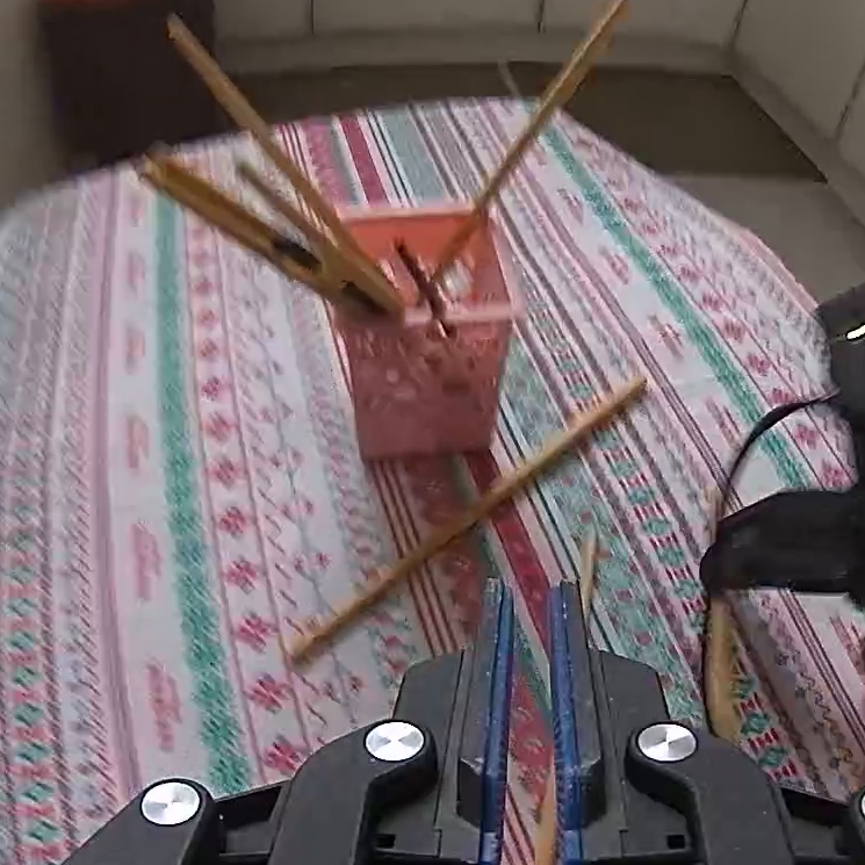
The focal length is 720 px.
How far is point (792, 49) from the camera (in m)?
1.068
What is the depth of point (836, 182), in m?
1.072
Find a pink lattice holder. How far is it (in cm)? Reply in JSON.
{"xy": [422, 384], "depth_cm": 30.3}
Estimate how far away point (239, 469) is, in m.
0.328
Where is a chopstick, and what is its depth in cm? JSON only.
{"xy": [622, 399], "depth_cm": 38.5}
